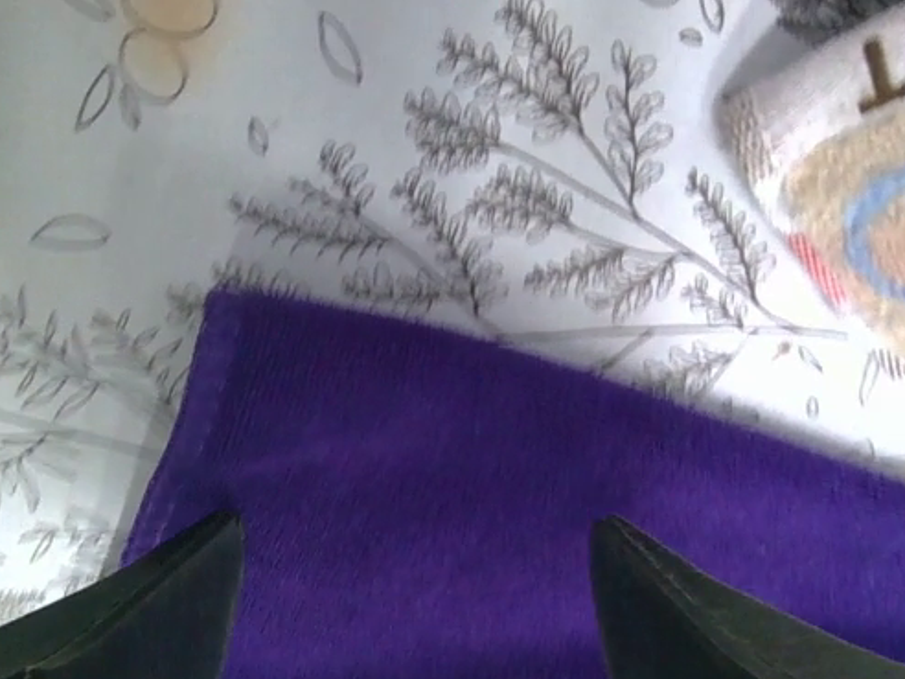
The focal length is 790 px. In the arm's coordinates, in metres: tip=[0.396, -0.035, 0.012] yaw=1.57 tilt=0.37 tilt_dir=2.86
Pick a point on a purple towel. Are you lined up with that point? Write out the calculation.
Purple towel: pixel (422, 457)
Going straight down, the gripper lands at: (411, 513)
Offset right in the image ≈ 0.002 m
Offset up in the image ≈ 0.012 m
Image right, in the arm's axes = (cos(yaw), sin(yaw)) = (cos(1.57), sin(1.57)) = (0.001, 1.000)
Image up, in the arm's axes = (-sin(yaw), cos(yaw)) = (-1.000, 0.001)
Move = offset right × image right + offset up × image up = 0.002 × (0.001, 1.000) + 0.012 × (-1.000, 0.001) = (-0.012, 0.002) m
Target = tip + move = (0.396, -0.035) + (-0.012, 0.002) = (0.384, -0.033) m
Length of the move = √((-0.012)² + 0.002²) = 0.012 m
Lined up (within 0.02 m)? 0.012 < 0.02, so yes
